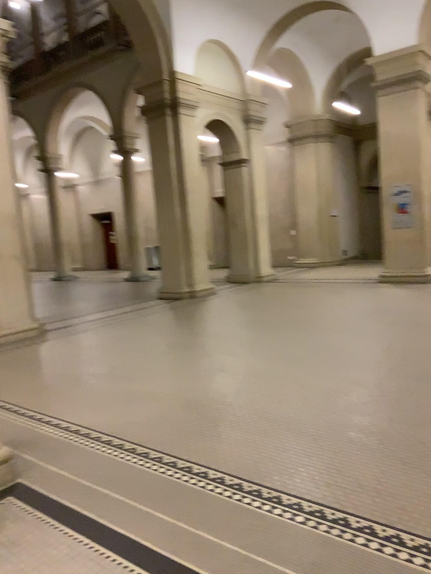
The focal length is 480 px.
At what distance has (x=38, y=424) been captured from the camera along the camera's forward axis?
3.81 meters

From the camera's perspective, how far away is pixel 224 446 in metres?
3.15

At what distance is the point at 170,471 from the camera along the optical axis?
2.88m

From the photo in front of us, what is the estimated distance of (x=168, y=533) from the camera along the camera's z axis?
2.28 meters

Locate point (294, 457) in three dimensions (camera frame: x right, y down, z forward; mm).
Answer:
(486, 1082, 2918)

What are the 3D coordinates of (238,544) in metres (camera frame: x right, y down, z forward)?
(0.11, 1.20, 2.17)

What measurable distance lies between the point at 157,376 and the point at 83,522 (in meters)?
2.33

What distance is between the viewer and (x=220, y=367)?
4891 mm

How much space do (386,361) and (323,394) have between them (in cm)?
105

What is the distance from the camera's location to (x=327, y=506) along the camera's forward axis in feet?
7.82

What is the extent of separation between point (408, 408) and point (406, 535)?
5.00 feet

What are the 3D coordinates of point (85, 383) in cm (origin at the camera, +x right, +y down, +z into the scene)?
(-126, 101, 467)

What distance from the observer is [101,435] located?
11.4 ft

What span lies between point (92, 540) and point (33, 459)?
1105mm

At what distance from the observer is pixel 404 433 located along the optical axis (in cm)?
314

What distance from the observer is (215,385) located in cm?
438
